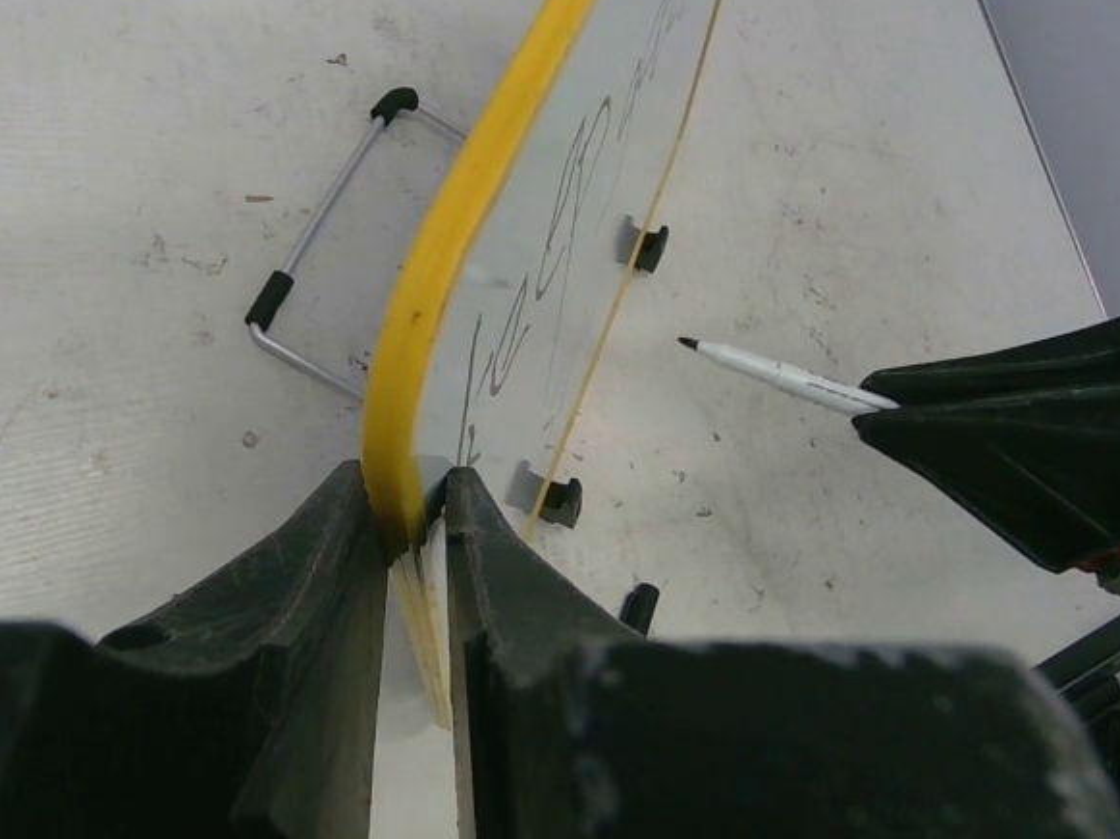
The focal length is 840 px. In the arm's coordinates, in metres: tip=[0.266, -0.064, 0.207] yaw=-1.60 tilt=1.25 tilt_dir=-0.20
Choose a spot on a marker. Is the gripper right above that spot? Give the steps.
Marker: at (787, 377)
Where the gripper would land: (187, 576)
Gap right in the picture ≈ 0.174 m
Gap up in the picture ≈ 0.067 m
Picture right, in the arm's axes = (cos(yaw), sin(yaw)) = (cos(-1.60), sin(-1.60)) = (-0.029, -1.000)
Picture up, in the arm's axes = (-sin(yaw), cos(yaw)) = (1.000, -0.029)
Move = gap right · picture right + gap up · picture up = 0.174 · (-0.029, -1.000) + 0.067 · (1.000, -0.029) = (0.062, -0.176) m
Target = tip + move = (0.266, -0.064) + (0.062, -0.176) = (0.328, -0.240) m
Length of the move = √(0.062² + (-0.176)²) = 0.187 m
Lined up (within 0.02 m)? 0.187 ≥ 0.02, so no
